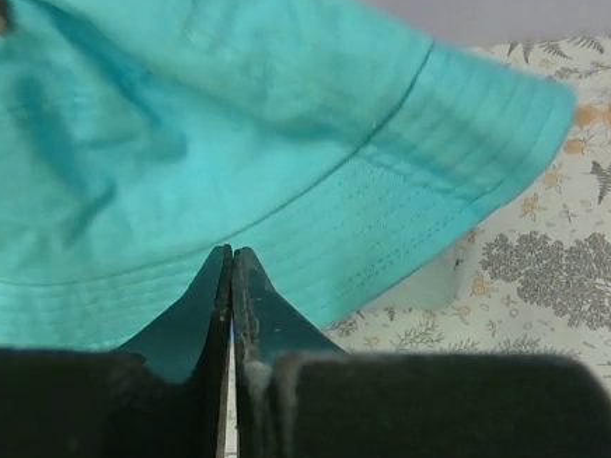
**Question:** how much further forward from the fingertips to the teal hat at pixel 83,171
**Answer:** 7.0 centimeters

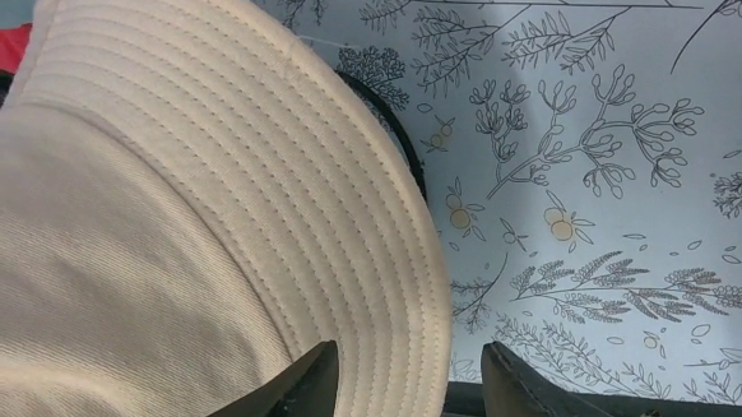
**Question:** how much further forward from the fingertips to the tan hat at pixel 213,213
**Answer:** 3.2 centimeters

